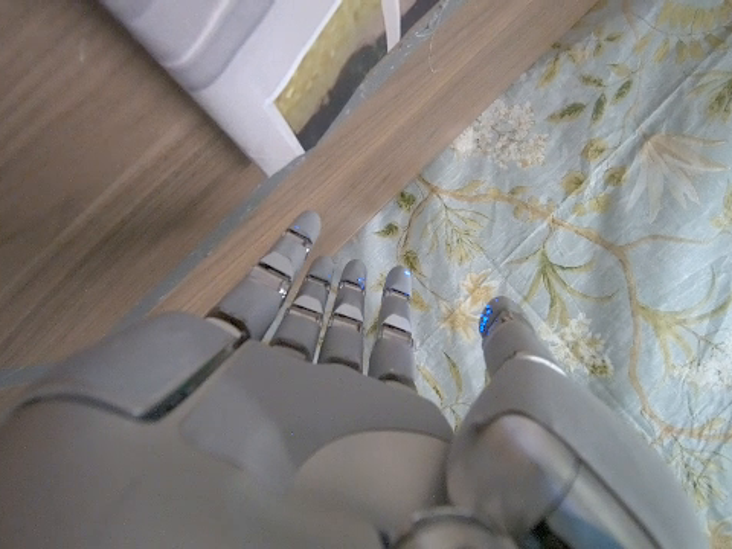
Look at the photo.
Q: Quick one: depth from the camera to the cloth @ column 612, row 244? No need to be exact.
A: That's 47 centimetres.
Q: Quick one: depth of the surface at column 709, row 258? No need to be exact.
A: That's 44 centimetres.
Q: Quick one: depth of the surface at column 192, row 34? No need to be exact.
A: That's 12 centimetres.
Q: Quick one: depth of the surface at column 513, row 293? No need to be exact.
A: That's 49 centimetres.
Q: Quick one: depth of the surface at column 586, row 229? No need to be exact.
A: That's 48 centimetres.
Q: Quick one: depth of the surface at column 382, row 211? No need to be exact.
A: That's 52 centimetres.
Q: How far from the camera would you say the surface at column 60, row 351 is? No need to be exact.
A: The surface at column 60, row 351 sits about 22 centimetres away.
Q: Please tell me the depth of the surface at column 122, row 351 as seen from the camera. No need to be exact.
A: The surface at column 122, row 351 sits about 6 centimetres away.
